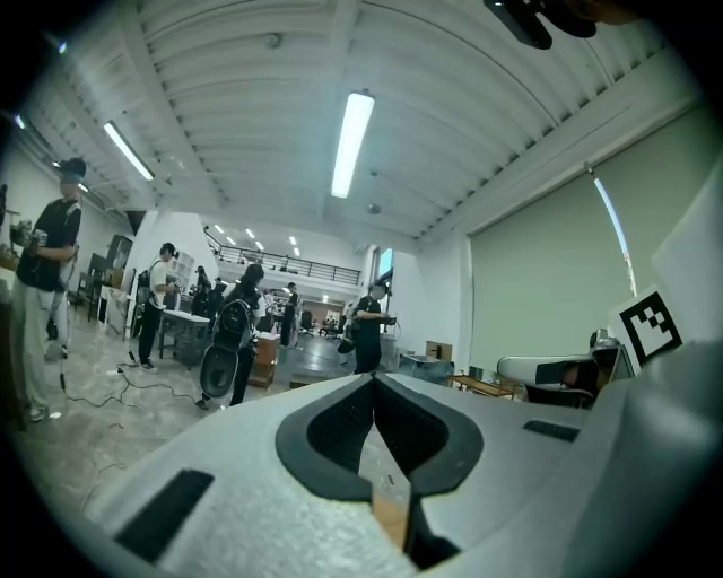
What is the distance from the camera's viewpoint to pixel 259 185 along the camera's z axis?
2063mm

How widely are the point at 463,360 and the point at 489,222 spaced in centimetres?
176.8

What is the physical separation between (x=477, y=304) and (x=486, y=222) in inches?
41.34

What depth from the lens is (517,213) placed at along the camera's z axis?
1497 millimetres

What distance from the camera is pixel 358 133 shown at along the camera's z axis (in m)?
1.063

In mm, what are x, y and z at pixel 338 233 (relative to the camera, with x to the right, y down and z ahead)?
(-510, -987, 2859)

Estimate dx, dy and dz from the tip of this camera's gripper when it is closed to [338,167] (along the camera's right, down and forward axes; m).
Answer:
(-0.291, -1.227, 1.317)

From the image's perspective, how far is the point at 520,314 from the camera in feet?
4.606

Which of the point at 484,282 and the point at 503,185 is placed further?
the point at 484,282

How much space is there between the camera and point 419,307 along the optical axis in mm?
2911

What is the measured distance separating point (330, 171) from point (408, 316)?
2717 mm

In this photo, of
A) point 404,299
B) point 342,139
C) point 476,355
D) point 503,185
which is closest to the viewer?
point 342,139

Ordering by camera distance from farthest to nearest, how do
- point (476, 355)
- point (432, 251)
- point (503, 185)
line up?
1. point (432, 251)
2. point (476, 355)
3. point (503, 185)

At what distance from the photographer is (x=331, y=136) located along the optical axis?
1.358 meters

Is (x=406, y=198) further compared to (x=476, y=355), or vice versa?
(x=406, y=198)

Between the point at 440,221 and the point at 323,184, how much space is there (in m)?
1.823

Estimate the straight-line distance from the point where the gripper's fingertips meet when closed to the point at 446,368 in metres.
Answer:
2.050

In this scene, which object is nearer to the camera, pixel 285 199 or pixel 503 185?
pixel 503 185

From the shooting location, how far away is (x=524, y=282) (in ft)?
4.597

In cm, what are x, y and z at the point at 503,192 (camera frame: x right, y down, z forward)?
(148.1, -107.3, 144.1)

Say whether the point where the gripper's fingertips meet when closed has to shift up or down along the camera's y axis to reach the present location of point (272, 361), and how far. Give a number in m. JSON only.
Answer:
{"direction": "down", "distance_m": 0.980}

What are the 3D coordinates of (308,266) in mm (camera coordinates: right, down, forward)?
(-1805, -709, 5076)

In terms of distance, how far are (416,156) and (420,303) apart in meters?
2.185

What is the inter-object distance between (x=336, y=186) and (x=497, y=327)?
2376mm

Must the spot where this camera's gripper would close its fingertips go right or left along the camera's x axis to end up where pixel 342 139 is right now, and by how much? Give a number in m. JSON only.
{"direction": "left", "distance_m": 0.212}

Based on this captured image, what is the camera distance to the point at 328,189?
2.136 meters

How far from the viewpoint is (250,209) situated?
249.4 centimetres
